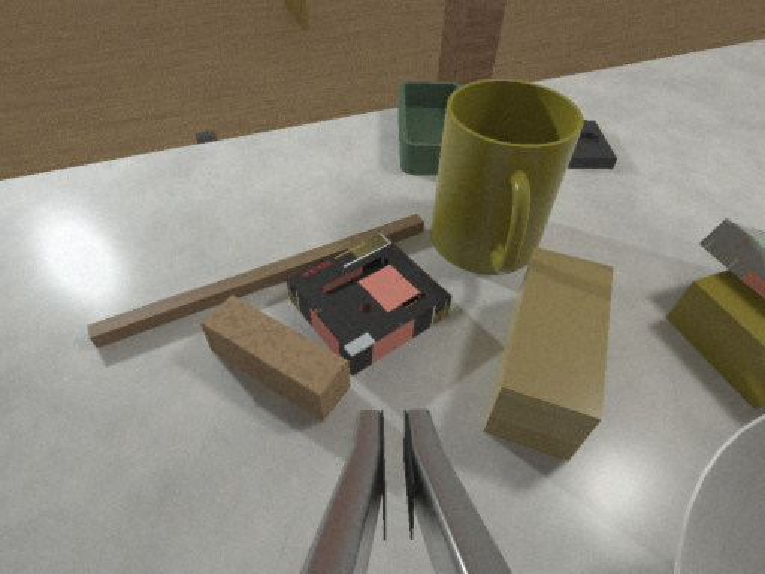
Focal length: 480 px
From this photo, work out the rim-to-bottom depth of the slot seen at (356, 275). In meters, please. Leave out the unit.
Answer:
0.007
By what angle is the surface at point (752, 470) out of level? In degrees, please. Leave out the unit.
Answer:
60
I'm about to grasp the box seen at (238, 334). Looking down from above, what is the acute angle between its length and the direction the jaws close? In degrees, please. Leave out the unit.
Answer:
33
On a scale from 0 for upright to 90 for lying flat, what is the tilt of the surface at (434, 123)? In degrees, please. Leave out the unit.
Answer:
90
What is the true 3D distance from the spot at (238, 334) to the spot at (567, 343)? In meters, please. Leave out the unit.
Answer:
0.191
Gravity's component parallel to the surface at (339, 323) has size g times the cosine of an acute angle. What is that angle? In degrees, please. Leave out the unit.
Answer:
90
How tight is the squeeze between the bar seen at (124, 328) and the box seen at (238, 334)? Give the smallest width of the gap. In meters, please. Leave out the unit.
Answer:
0.023
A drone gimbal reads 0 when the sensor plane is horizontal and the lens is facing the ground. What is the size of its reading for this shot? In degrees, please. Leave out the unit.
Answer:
42
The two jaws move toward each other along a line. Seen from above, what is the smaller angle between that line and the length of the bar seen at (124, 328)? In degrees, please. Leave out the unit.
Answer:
27
